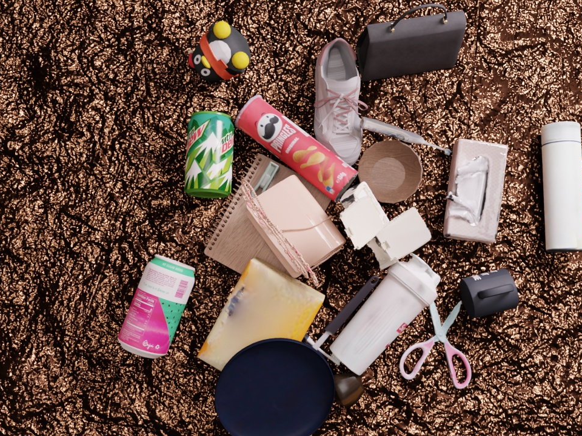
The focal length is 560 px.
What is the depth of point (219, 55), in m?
0.972
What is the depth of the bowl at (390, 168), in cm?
101.9
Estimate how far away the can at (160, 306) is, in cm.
97.1
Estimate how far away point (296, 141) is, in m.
0.963
